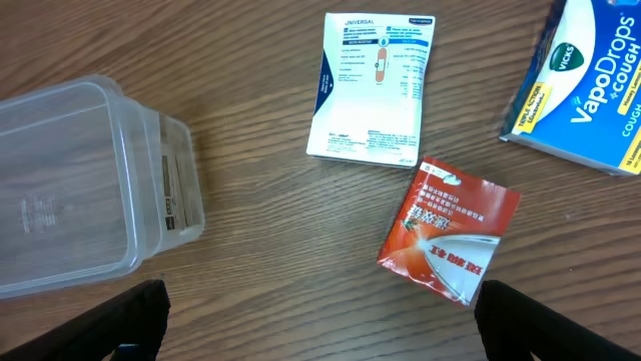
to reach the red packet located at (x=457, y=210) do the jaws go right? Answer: Yes
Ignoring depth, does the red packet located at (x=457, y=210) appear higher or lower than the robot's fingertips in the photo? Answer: Higher
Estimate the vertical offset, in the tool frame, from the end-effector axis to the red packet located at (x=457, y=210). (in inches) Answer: Down by 1.7 inches
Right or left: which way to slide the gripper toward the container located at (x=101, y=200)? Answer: Left
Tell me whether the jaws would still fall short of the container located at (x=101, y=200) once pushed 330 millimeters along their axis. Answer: No
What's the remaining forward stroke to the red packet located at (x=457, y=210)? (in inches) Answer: 5.0 inches
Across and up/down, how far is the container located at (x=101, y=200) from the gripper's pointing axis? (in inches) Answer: Left by 8.7 inches, then down by 3.3 inches
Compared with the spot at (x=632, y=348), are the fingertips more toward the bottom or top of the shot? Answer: Top
